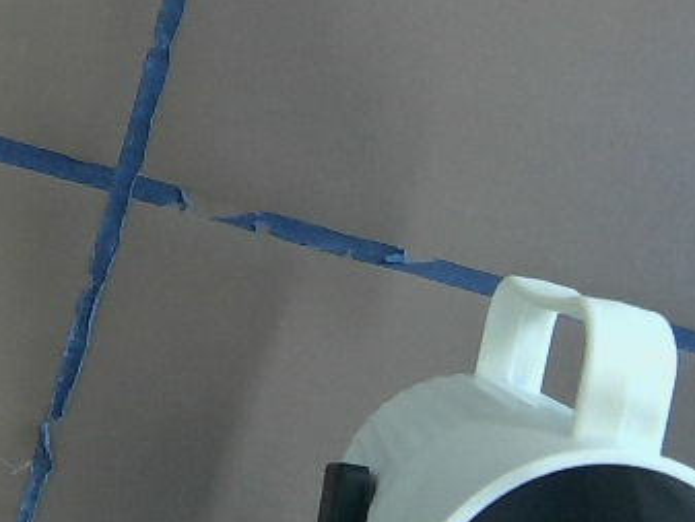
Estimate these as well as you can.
the point at 481,13 depth (from camera):
41.1 cm
the point at 502,432 depth (from camera):
22.9 cm
the point at 300,151 depth (from camera):
40.4 cm
the point at 528,426 depth (from camera):
23.1 cm
the point at 557,244 depth (from camera):
43.3 cm
the point at 421,67 depth (from camera):
40.9 cm
the point at 384,48 depth from viewpoint:
40.5 cm
dist the point at 528,426 to the point at 300,151:
20.3 cm
